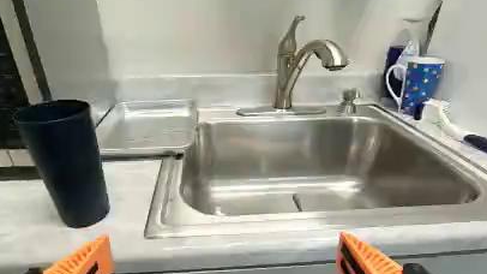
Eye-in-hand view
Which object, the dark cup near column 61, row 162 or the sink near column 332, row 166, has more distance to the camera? the sink
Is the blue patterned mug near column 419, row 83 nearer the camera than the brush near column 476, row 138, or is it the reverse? the brush
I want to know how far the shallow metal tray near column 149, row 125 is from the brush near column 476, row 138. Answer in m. 0.760 metres
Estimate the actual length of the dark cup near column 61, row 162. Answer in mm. 181 millimetres
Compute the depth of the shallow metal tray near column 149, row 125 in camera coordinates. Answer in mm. 747 millimetres
